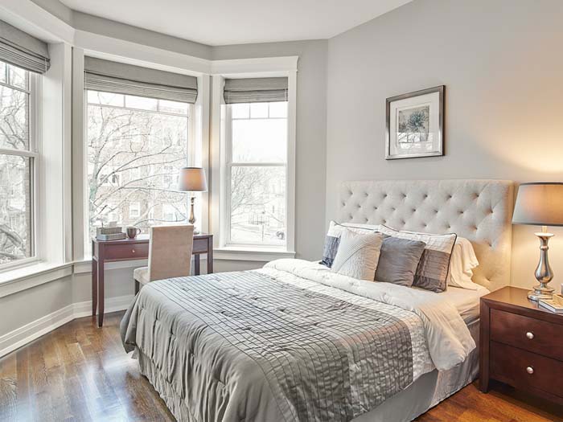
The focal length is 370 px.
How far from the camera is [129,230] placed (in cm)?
358

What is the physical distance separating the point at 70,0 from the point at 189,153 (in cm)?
179

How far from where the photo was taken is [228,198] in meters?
4.34

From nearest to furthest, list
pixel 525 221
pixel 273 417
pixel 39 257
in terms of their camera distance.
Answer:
pixel 273 417 < pixel 525 221 < pixel 39 257

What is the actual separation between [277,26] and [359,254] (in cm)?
248

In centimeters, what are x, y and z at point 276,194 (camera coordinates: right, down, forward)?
(-6, -19, 424)

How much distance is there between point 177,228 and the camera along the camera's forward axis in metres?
3.39

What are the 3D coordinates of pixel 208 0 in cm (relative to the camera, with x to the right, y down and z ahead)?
(-63, -182, 319)

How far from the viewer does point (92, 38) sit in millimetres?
3572

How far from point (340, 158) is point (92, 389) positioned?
2.87 metres

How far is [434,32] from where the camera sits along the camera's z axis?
299cm

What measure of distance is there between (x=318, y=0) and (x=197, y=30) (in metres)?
1.36

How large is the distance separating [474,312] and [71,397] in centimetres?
254

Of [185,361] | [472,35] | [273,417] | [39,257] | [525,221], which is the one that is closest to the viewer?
[273,417]

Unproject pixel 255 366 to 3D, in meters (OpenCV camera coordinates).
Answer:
(-0.10, 0.59, 1.40)

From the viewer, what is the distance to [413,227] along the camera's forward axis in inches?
120

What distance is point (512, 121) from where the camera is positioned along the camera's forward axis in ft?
8.39

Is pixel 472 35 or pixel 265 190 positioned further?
pixel 265 190

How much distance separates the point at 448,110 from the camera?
114 inches

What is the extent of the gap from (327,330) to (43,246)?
303 cm

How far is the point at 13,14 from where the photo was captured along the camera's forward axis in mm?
2840

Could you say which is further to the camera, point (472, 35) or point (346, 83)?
point (346, 83)

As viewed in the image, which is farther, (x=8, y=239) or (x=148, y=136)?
(x=148, y=136)
